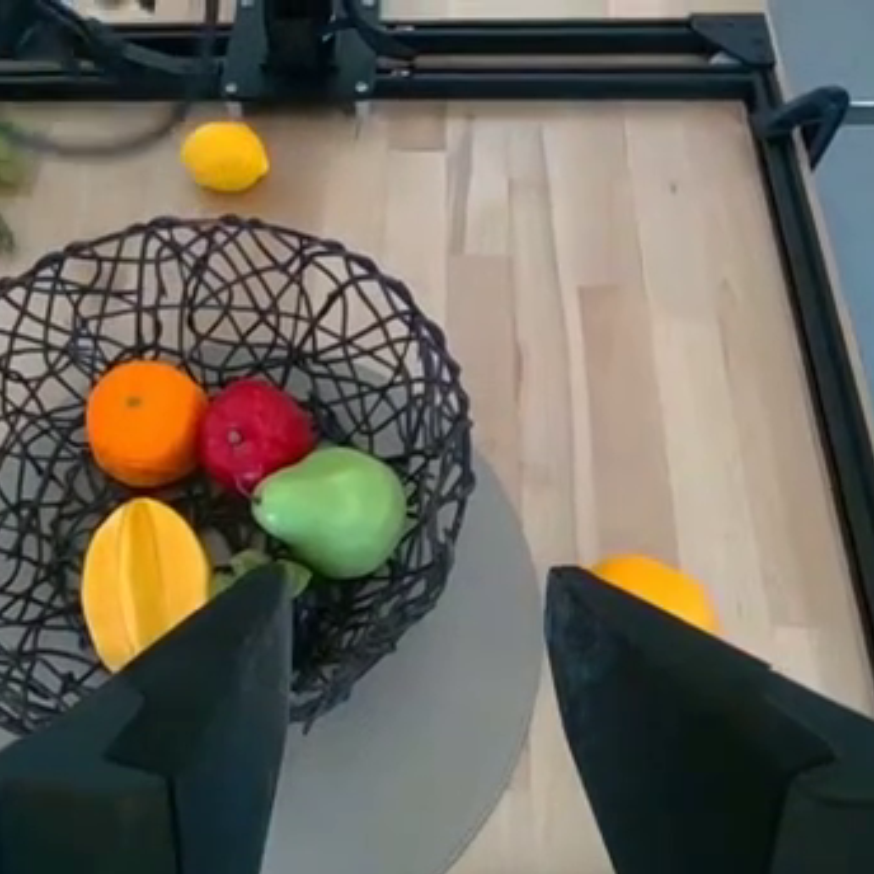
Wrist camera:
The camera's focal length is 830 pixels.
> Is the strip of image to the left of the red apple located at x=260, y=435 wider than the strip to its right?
no
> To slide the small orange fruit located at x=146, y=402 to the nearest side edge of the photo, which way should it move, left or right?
left
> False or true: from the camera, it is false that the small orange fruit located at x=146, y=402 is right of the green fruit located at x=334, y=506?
true
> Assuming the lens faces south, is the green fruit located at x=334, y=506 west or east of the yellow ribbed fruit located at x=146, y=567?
west
